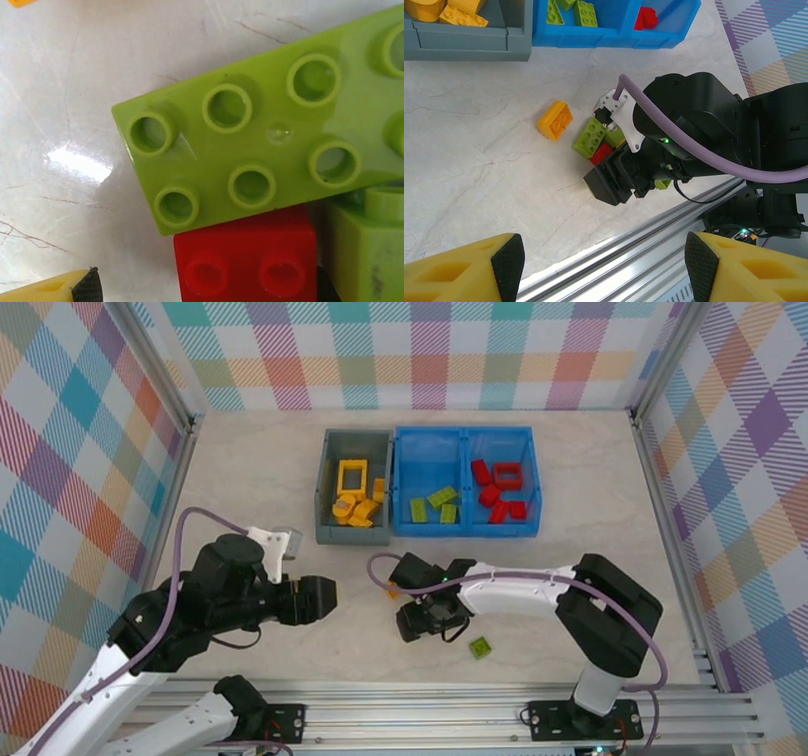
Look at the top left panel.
From where the picture was taken, the red brick at <247, 282> is about 3 inches away.
Comparing the spot at pixel <248, 162> and the spot at pixel <17, 55>, the more distant object is the spot at pixel <17, 55>.
In this image, the depth of the spot at pixel <17, 186> is roughly 4 inches.
As for the spot at pixel <26, 205> and the spot at pixel <311, 163>, the farther away is the spot at pixel <26, 205>.
As the crow flies, the red brick at <247, 282> to the spot at pixel <26, 205> is 3 inches.
Measured from the camera, the spot at pixel <144, 125> is 3 inches away.
